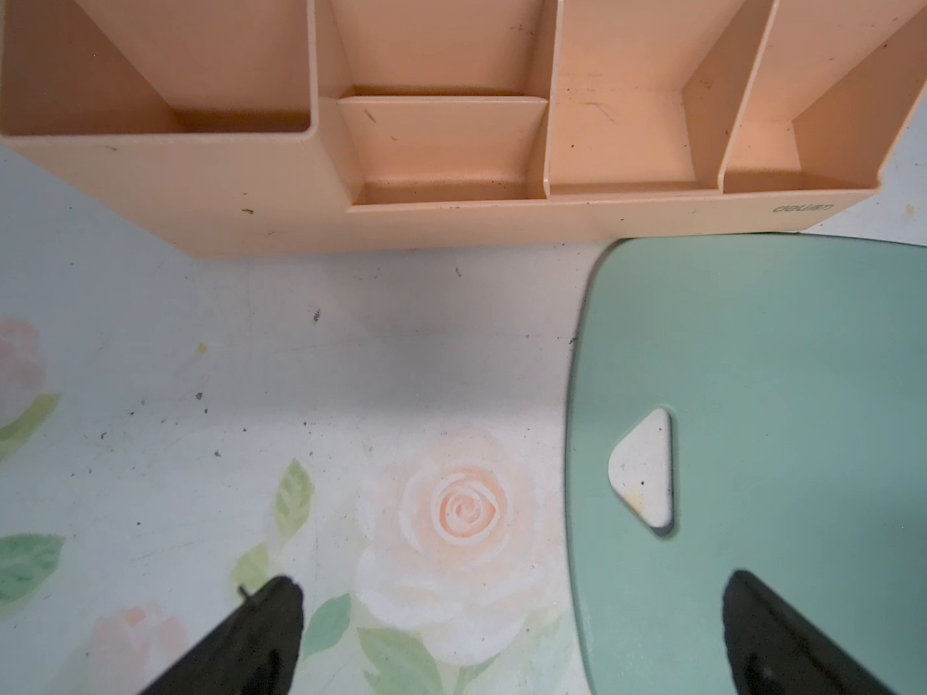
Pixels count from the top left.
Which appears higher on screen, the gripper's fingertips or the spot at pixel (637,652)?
the gripper's fingertips
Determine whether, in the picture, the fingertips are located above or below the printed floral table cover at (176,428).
below
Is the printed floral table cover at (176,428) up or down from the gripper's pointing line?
down
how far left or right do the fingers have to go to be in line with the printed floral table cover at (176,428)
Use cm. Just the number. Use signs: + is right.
-15.0
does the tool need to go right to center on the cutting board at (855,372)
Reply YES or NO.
YES
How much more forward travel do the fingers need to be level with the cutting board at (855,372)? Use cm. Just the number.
14.2
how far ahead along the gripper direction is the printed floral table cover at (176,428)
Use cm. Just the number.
9.0
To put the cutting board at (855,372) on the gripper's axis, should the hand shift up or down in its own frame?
down
